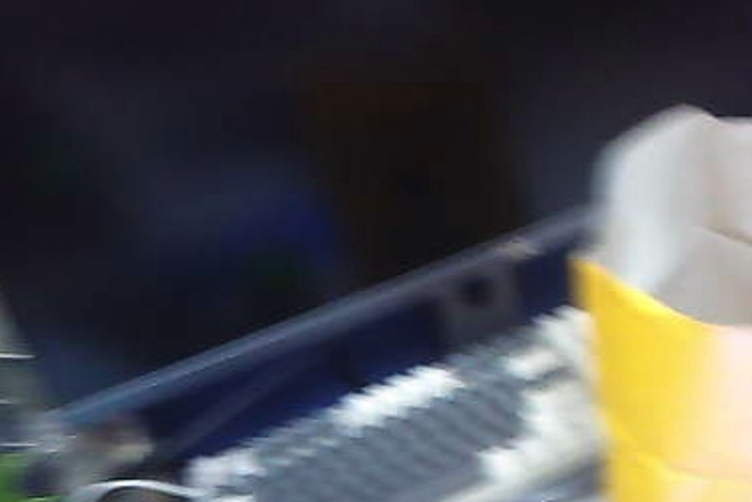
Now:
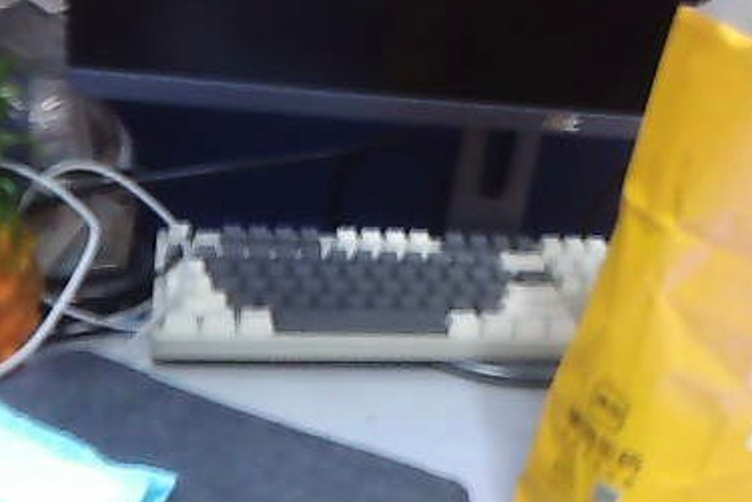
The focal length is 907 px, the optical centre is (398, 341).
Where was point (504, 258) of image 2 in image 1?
[518, 365]
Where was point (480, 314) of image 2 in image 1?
[515, 444]
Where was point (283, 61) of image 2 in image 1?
[244, 322]
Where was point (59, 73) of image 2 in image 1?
[51, 408]
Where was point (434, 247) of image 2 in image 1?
[449, 382]
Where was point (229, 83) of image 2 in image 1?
[204, 361]
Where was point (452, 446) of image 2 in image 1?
out of view
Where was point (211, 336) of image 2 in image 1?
out of view
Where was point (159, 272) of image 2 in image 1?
out of view
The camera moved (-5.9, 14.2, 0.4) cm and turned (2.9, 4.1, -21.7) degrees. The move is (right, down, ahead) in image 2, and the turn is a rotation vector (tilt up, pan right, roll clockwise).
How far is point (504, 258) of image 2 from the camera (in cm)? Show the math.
Match in image 1: (518, 365)
Lens distortion: small
With the camera's turn undone = (518, 365) rotated by (-2.9, -4.1, 21.7) degrees = (428, 440)
Disparity in y = 440 - 258 = 182 px
Pixels from centre = 440 - 341 = 99 px
Depth = (focal length * move down - pixels from centre * move ahead) / disparity = (907 * 14.2 - 99 * 0.4) / 182 = (12879.4 - 39.6) / 182 = 12839.8 / 182 = 70.5 cm
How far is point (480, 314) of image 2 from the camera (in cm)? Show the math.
Match in image 1: (515, 444)
Lens distortion: small
With the camera's turn undone = (515, 444) rotated by (-2.9, -4.1, 21.7) degrees = (397, 513)
Disparity in y = 513 - 314 = 199 px
Pixels from centre = 513 - 341 = 172 px
Depth = (focal length * move down - pixels from centre * move ahead) / disparity = (907 * 14.2 - 172 * 0.4) / 199 = (12879.4 - 68.8) / 199 = 12810.6 / 199 = 64.4 cm
